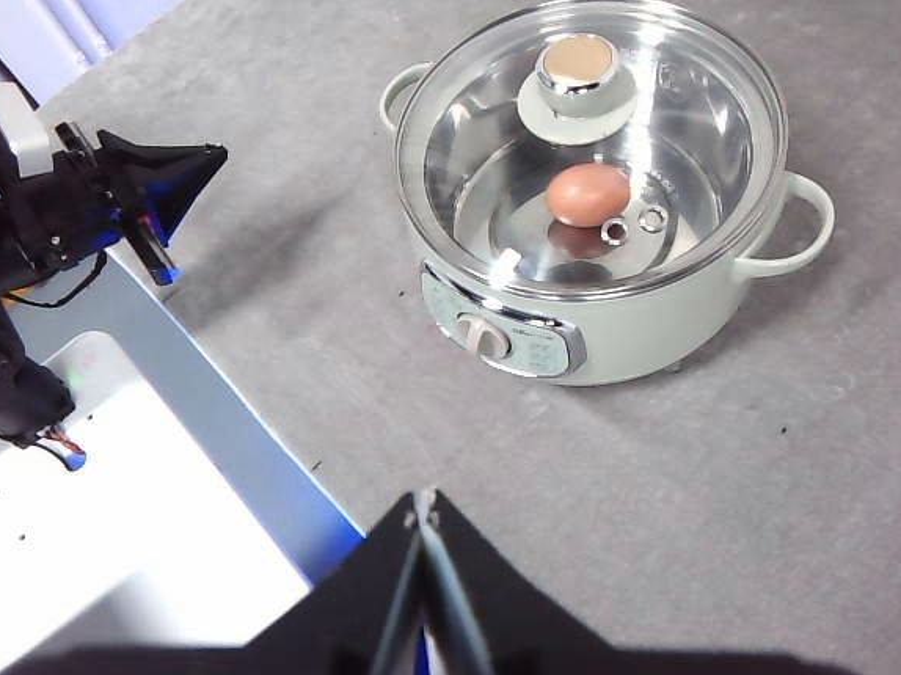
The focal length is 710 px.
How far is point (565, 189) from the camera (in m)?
0.49
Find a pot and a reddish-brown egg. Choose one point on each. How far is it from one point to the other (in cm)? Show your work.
Pot: at (647, 338), depth ≈ 43.6 cm
Reddish-brown egg: at (587, 193), depth ≈ 47.9 cm
Gap in the image plane ≈ 10.3 cm
Depth gap = 47.9 - 43.6 = 4.3 cm
Distance = sqrt(gap in the image plane^2 + depth gap^2) = sqrt(10.3^2 + 4.3^2) = 11.2 cm
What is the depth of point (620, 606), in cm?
44.8
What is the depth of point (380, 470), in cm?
51.6
